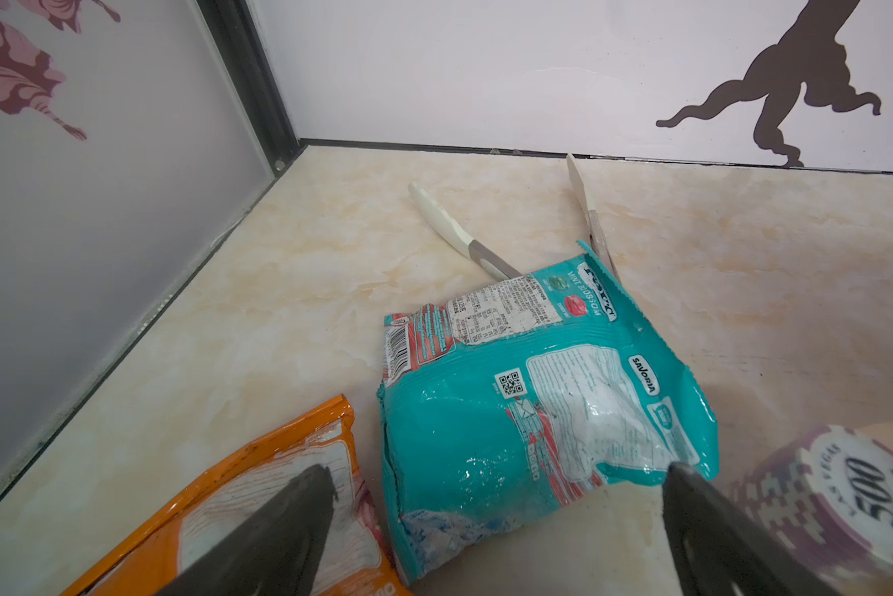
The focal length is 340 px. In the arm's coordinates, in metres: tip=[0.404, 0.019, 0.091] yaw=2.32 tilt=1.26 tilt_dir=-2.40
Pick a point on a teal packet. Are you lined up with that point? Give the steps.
Teal packet: at (540, 399)
Going straight down, the gripper lands at: (488, 555)
Gap right in the image ≈ 0.023 m
Gap up in the image ≈ 0.047 m
Image right, in the arm's axes = (cos(yaw), sin(yaw)) = (cos(2.32), sin(2.32)) = (-0.681, 0.732)
Image up, in the arm's axes = (-sin(yaw), cos(yaw)) = (-0.732, -0.681)
Move = gap right × image right + gap up × image up = 0.023 × (-0.681, 0.732) + 0.047 × (-0.732, -0.681) = (-0.050, -0.015) m
New position = tip + move = (0.404, 0.019) + (-0.050, -0.015) = (0.354, 0.004) m
Distance to move = √((-0.050)² + (-0.015)²) = 0.052 m
Lined up (within 0.02 m)? 0.052 ≥ 0.02, so no
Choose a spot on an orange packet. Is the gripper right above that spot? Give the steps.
Orange packet: at (357, 584)
Going straight down, the gripper lands at: (488, 555)
Gap right in the image ≈ -0.044 m
Gap up in the image ≈ -0.014 m
Image right, in the arm's axes = (cos(yaw), sin(yaw)) = (cos(2.32), sin(2.32)) = (-0.681, 0.732)
Image up, in the arm's axes = (-sin(yaw), cos(yaw)) = (-0.732, -0.681)
Move = gap right × image right + gap up × image up = -0.044 × (-0.681, 0.732) + (-0.014) × (-0.732, -0.681) = (0.040, -0.023) m
New position = tip + move = (0.404, 0.019) + (0.040, -0.023) = (0.444, -0.004) m
Distance to move = √(0.040² + (-0.023)²) = 0.046 m
Lined up (within 0.02 m)? 0.046 ≥ 0.02, so no
